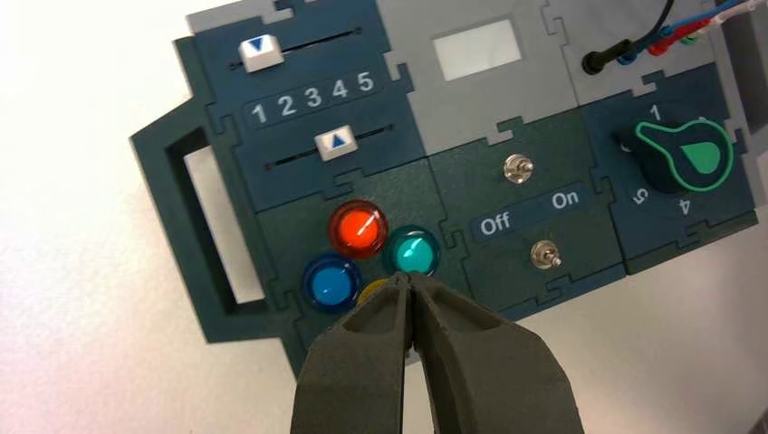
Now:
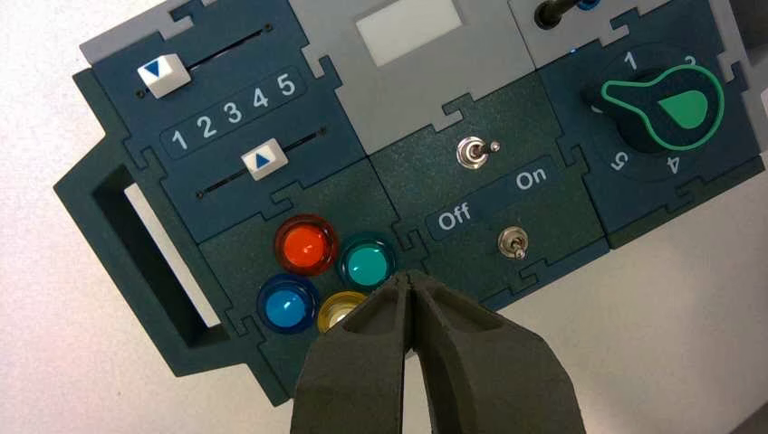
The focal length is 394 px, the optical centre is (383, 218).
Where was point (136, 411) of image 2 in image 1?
out of view
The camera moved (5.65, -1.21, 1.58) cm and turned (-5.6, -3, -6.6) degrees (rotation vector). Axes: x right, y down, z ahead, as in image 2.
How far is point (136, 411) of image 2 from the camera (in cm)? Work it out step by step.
Same point in image 1: out of view, so can't triangulate
Depth ≈ 29.0 cm
